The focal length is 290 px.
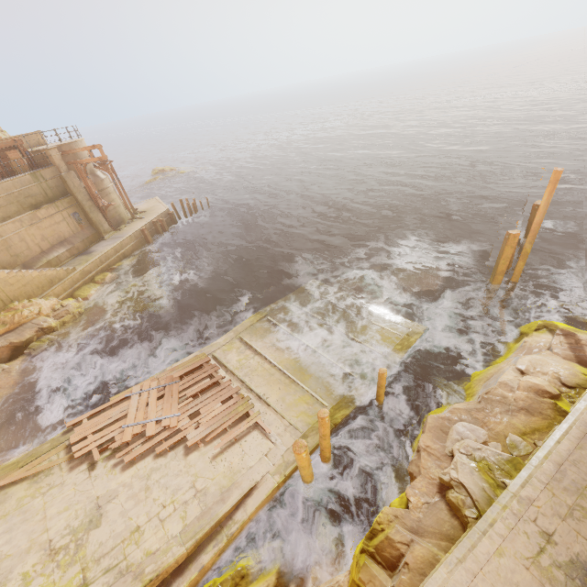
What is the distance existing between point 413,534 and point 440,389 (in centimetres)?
561

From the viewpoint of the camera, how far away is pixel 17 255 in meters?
19.1

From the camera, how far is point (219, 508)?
7875mm

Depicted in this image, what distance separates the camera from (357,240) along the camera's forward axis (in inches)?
872

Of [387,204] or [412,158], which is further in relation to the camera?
[412,158]

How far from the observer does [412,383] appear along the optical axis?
38.4ft

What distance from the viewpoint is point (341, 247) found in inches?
856

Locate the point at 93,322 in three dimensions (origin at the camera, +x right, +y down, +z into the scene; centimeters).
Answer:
(-1212, 175, 1775)

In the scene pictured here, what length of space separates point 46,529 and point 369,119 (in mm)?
83290

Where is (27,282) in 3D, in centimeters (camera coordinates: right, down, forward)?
(-1565, -62, 1723)

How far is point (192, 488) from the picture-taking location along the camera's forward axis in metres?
8.36

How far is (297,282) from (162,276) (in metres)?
10.4

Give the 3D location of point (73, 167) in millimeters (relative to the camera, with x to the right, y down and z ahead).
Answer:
(-17132, -9836, 22891)

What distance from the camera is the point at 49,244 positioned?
68.8 feet

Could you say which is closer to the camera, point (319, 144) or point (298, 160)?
point (298, 160)

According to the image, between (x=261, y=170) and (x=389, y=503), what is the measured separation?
153ft

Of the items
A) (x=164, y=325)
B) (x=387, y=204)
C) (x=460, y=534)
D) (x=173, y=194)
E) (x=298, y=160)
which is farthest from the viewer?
(x=298, y=160)

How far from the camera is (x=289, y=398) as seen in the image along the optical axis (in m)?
10.8

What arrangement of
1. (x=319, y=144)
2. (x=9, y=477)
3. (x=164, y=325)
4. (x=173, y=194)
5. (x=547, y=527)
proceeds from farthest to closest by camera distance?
(x=319, y=144) > (x=173, y=194) > (x=164, y=325) > (x=9, y=477) > (x=547, y=527)

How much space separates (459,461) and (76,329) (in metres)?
19.7

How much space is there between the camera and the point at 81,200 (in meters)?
22.9

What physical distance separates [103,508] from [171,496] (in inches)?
70.1

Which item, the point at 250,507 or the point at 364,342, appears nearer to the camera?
the point at 250,507
